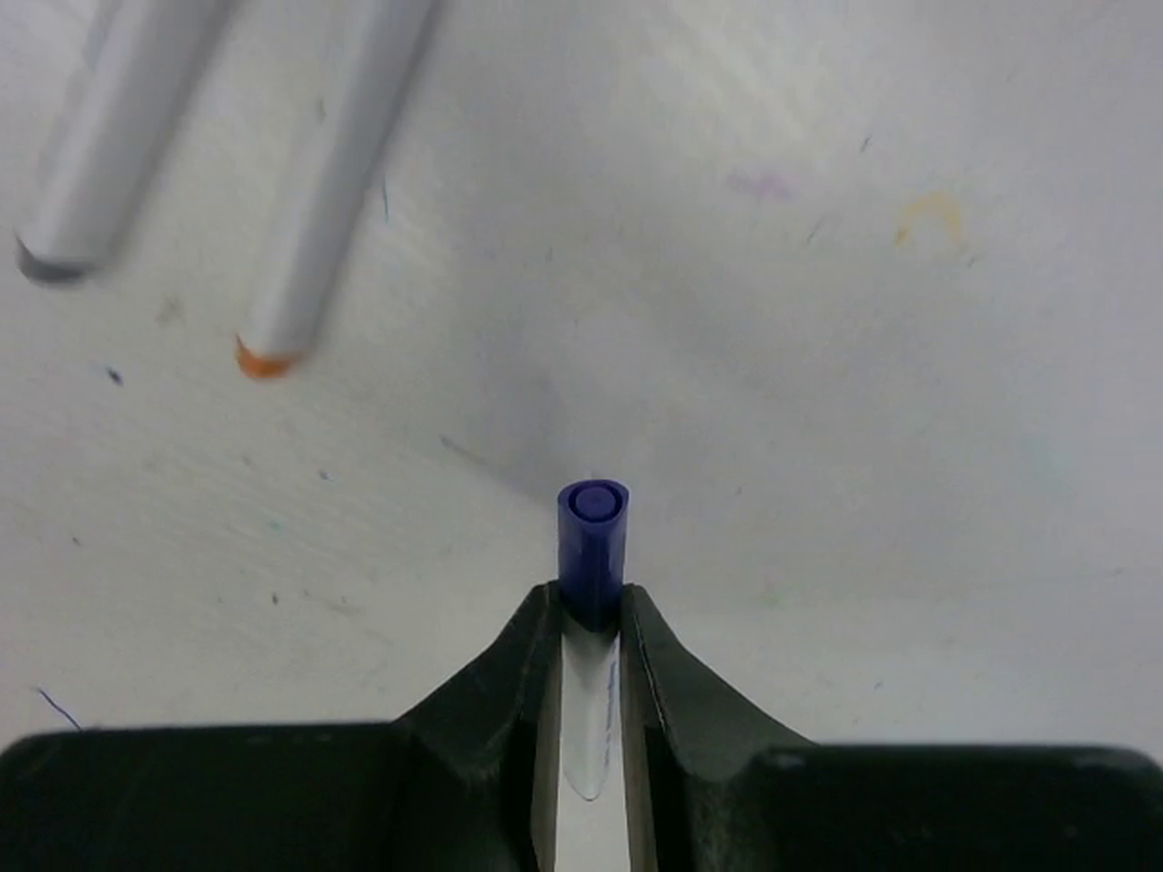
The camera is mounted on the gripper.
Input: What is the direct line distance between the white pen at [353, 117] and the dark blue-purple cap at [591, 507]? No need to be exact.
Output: 3 inches
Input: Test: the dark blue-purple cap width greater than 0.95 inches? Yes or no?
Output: No
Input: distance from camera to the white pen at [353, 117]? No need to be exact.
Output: 5 inches
